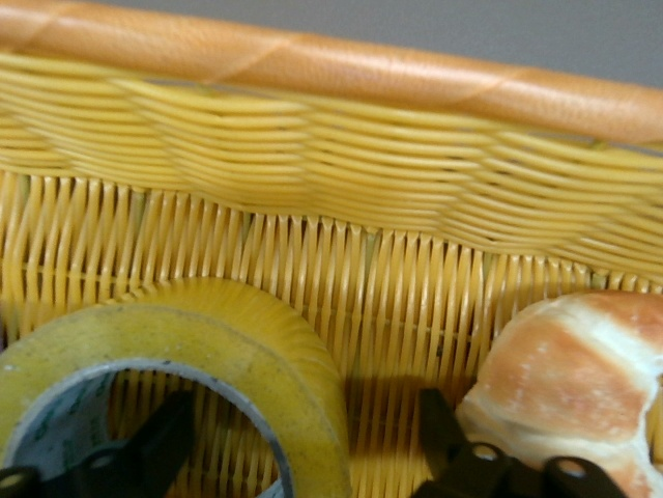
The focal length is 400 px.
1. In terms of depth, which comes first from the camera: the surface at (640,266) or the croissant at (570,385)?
The croissant at (570,385)
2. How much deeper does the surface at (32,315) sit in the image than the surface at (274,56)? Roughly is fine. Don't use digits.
Seven centimetres
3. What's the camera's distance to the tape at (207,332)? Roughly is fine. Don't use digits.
Eleven centimetres
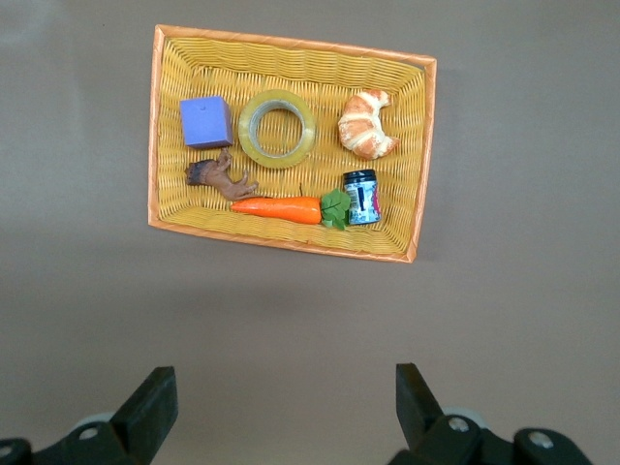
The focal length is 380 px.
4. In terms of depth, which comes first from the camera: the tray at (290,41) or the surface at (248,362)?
The tray at (290,41)
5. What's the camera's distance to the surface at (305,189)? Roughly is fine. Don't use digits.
Sixty centimetres
